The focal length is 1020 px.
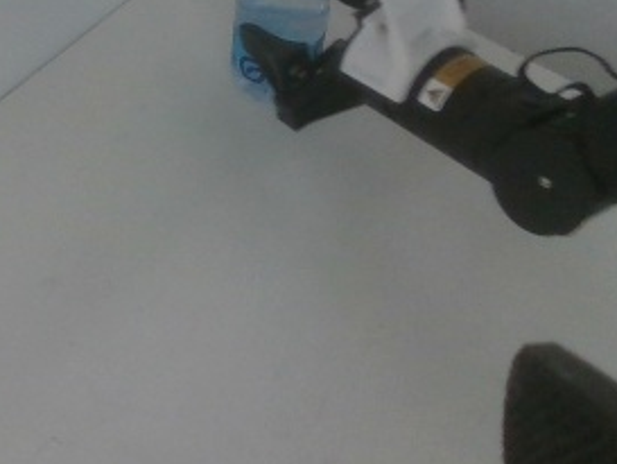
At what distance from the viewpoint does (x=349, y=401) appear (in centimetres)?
61.7

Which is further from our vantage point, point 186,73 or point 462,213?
point 186,73

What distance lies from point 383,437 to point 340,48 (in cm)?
23.7

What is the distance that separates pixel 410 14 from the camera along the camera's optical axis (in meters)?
0.57

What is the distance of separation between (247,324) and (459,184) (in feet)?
0.61

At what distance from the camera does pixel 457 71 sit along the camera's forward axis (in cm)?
59.6

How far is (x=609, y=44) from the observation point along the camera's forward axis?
37.24 inches

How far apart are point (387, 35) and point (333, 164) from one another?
148 millimetres

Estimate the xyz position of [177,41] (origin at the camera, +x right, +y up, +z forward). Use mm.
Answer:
(-100, 146, 776)

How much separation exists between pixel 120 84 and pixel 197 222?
138 millimetres

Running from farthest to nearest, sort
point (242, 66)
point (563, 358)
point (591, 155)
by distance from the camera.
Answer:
point (242, 66) > point (591, 155) > point (563, 358)

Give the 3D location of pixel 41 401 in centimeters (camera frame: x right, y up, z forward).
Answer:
(-15.7, -10.1, 59.5)

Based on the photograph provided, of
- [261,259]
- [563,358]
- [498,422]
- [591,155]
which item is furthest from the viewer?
[261,259]

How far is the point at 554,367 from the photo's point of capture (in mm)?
112

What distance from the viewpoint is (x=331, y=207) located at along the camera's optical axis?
69.7 centimetres

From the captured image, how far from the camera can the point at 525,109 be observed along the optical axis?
569 millimetres

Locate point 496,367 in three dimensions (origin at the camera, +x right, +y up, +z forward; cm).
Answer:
(11.0, -8.0, 64.0)

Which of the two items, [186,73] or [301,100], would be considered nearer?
[301,100]

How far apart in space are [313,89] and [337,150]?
0.07m

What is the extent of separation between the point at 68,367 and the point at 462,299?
0.816ft

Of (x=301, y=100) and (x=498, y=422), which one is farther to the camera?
(x=301, y=100)

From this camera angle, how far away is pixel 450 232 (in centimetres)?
69.5

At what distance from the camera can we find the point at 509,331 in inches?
25.82
